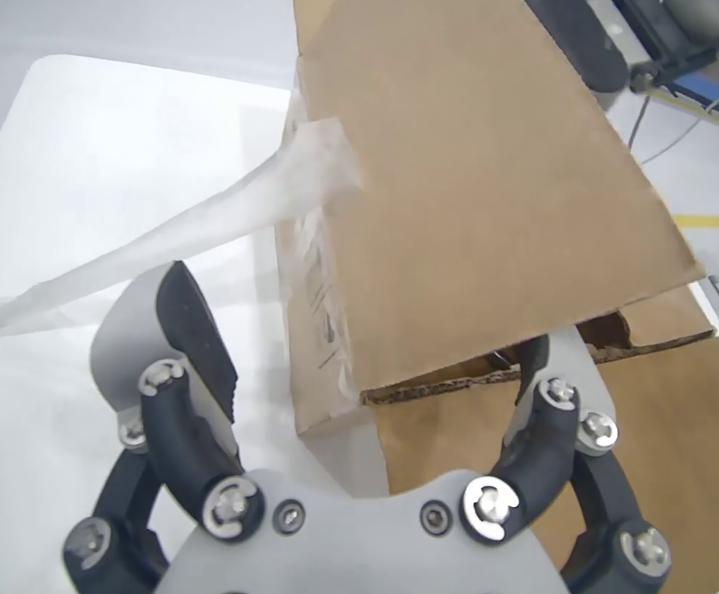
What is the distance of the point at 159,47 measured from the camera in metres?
1.294

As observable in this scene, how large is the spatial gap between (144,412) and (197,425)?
12 mm

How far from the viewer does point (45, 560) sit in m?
0.207

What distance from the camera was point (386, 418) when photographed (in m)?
0.146

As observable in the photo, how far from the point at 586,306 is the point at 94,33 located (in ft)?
6.187

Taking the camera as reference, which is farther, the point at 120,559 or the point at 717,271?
the point at 717,271

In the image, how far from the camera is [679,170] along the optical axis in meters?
2.425

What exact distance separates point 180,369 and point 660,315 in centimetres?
29.7

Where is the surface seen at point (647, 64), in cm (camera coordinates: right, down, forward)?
(11.0, -8.8, 11.8)

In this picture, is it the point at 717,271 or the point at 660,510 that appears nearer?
the point at 660,510

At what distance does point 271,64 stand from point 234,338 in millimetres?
1595

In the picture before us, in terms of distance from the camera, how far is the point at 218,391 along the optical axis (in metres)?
0.095

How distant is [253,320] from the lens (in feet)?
1.030

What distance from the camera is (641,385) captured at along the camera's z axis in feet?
0.643

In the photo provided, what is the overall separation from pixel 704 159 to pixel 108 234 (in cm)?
419.6

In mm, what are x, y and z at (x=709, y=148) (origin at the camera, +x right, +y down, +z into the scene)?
(3233, -1353, 2888)

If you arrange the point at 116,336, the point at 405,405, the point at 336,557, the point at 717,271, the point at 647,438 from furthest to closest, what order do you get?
the point at 717,271, the point at 647,438, the point at 405,405, the point at 116,336, the point at 336,557

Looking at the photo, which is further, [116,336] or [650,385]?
[650,385]

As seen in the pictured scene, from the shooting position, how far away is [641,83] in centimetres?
12.4

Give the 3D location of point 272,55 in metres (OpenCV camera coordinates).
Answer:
(-0.394, -1.095, 1.484)

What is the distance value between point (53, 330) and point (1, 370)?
0.040 metres

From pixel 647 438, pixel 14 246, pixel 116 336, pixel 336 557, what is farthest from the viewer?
pixel 14 246

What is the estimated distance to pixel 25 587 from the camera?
19.9 centimetres
